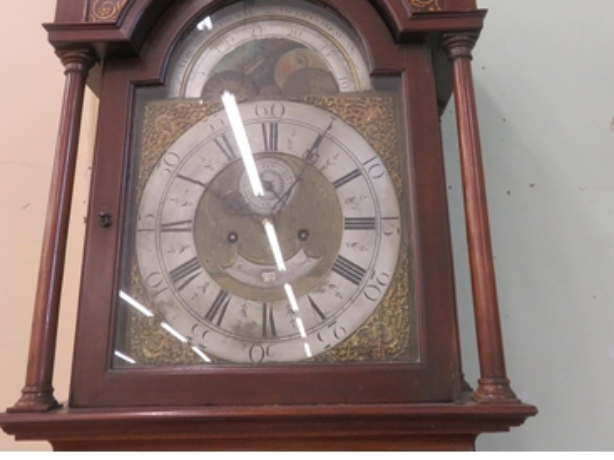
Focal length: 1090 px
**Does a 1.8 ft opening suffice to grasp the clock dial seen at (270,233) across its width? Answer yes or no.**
Yes.

